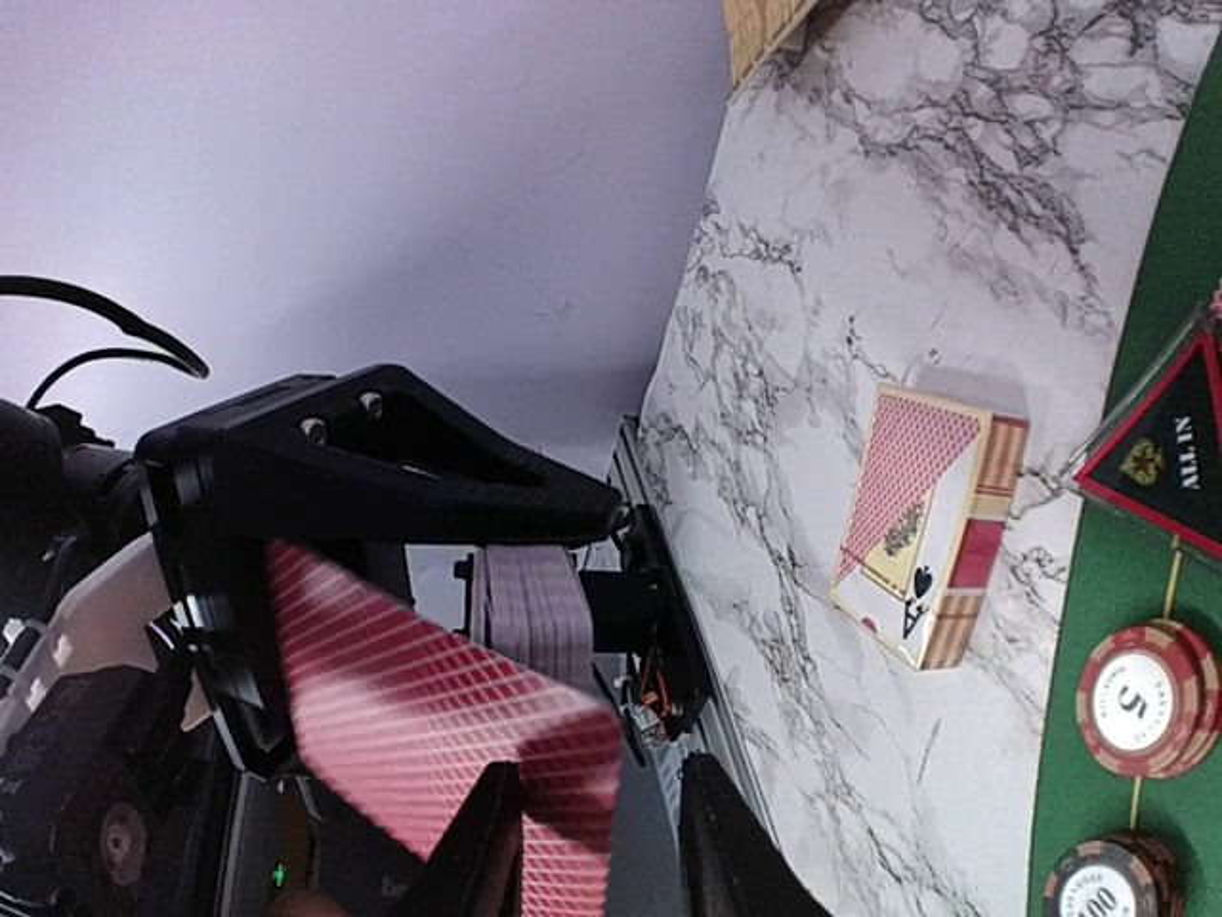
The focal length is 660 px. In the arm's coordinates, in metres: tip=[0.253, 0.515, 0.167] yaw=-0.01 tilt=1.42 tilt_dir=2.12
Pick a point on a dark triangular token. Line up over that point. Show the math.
Dark triangular token: pixel (1156, 469)
Where the gripper would land: (602, 787)
Error right in the picture ≈ 0.034 m
Error up in the picture ≈ 0.057 m
Picture right, in the arm's axes = (cos(yaw), sin(yaw)) = (cos(-0.01), sin(-0.01)) = (1.000, -0.010)
Picture up, in the arm's axes = (-sin(yaw), cos(yaw)) = (0.010, 1.000)
Move = error right * picture right + error up * picture up = 0.034 * (1.000, -0.010) + 0.057 * (0.010, 1.000) = (0.035, 0.057) m
Target = tip + move = (0.253, 0.515) + (0.035, 0.057) = (0.288, 0.572) m
Length of the move = sqrt(0.035^2 + 0.057^2) = 0.067 m
Lined up to begin with (within 0.02 m)? 0.067 >= 0.02, so no
